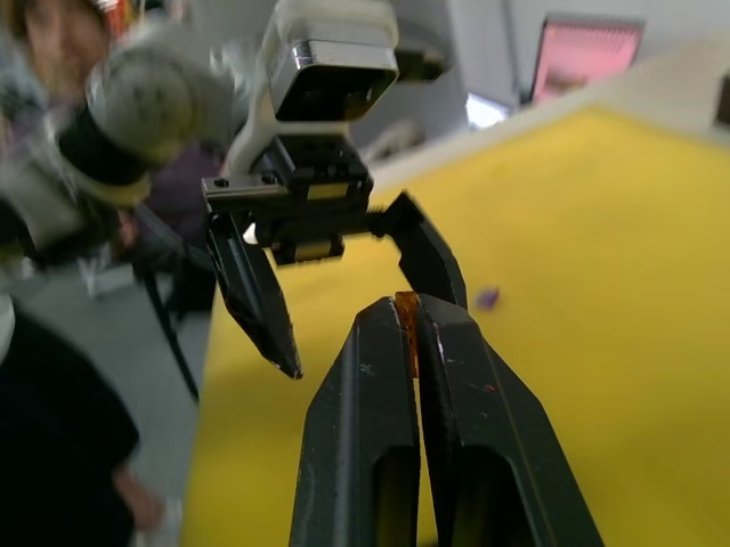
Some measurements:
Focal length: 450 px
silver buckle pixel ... silver buckle not visible
